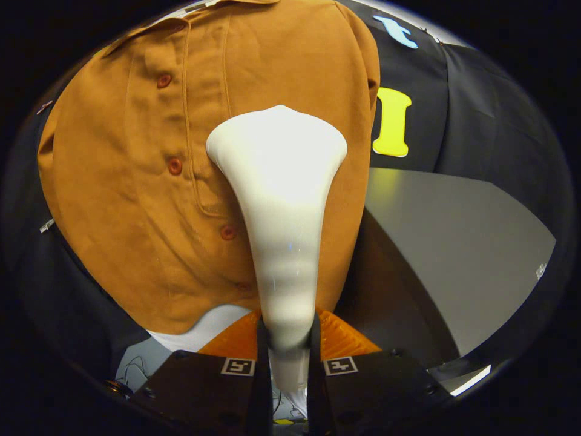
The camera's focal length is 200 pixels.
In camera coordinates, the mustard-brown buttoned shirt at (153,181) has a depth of fourteen centimetres.
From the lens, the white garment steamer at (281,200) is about ten centimetres away.
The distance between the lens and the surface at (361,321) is eighteen centimetres.
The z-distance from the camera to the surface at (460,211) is seventeen centimetres.
